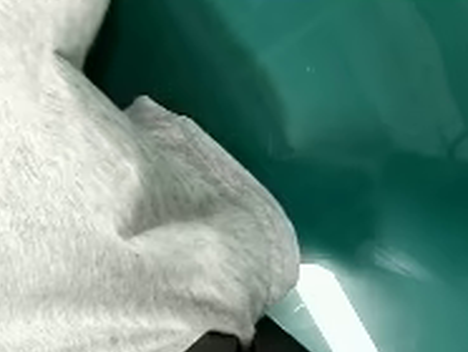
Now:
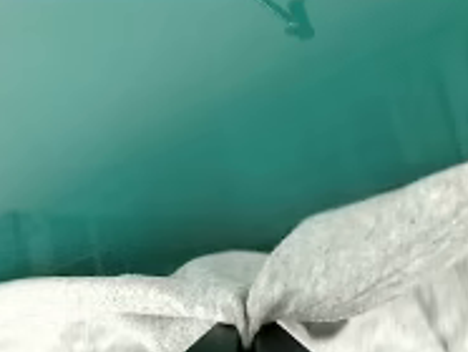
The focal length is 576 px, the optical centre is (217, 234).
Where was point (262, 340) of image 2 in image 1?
on the gripper
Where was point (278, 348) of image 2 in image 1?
on the gripper
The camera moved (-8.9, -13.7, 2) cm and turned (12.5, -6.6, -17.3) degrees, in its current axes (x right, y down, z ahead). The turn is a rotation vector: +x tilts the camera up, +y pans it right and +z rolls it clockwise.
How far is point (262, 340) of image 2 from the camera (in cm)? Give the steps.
In image 1: it moves with the camera, so can't triangulate
Estimated depth ≈ 14.2 cm
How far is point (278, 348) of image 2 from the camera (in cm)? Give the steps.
In image 1: it moves with the camera, so can't triangulate
Estimated depth ≈ 13.6 cm
